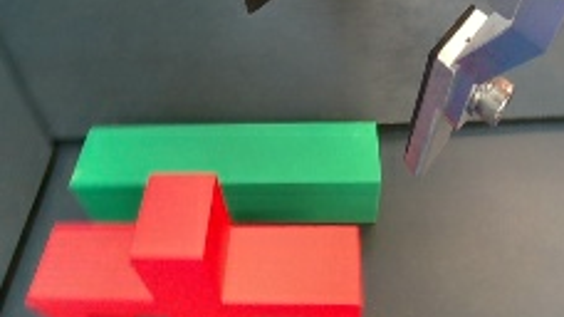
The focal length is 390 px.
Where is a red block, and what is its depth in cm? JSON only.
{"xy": [184, 263], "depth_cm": 15.3}
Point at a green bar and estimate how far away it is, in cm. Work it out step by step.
Location: (268, 172)
Endpoints: (75, 172), (379, 172)
Apparent size = 379 - 75 = 304 px
Real size ~ 19.7 cm
Depth = focal length * real size / apparent size = 390 * 19.7 / 304 = 25.3 cm
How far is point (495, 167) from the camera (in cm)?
28.5
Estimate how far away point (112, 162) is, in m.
0.254
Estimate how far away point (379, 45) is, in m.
0.293
